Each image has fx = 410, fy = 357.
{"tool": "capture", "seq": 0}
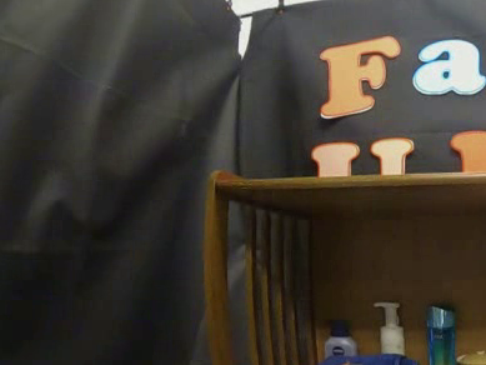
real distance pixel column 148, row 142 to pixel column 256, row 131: 0.496 m.
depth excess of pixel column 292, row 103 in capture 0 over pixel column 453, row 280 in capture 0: 0.772 m.
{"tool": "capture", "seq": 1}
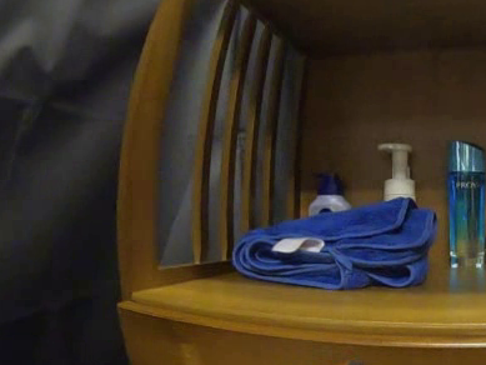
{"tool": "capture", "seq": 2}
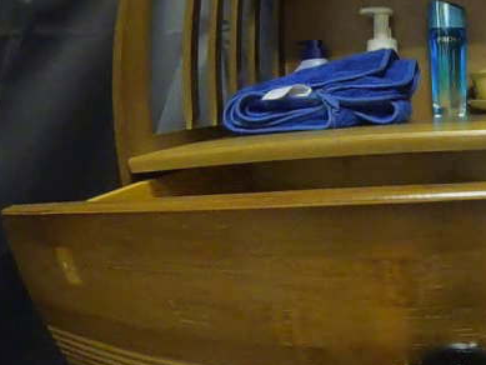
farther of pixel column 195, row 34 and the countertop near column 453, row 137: Pixel column 195, row 34.
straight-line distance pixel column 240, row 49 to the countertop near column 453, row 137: 0.392 m.
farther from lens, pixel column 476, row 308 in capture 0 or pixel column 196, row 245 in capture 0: Pixel column 196, row 245 in capture 0.
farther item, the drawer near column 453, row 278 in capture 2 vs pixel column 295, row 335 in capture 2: Pixel column 295, row 335 in capture 2.
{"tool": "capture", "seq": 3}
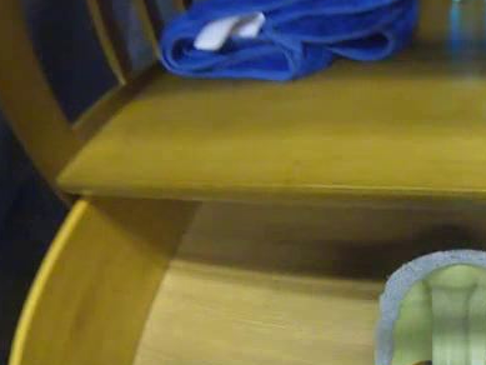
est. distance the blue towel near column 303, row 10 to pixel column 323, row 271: 0.212 m.
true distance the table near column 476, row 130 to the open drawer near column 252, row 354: 0.229 m.
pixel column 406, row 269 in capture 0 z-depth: 0.775 m.
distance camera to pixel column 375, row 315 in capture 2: 0.139 m.
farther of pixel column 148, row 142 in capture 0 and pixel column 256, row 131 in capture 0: Pixel column 256, row 131 in capture 0.
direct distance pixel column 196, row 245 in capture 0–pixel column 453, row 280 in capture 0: 0.829 m.
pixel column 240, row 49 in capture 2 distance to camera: 0.558 m.
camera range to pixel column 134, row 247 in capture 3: 0.335 m.
